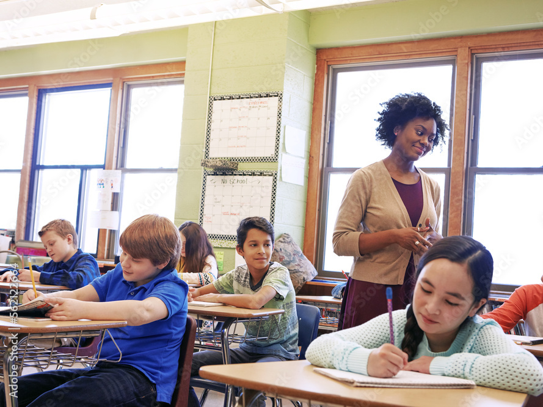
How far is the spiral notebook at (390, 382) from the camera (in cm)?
103.2
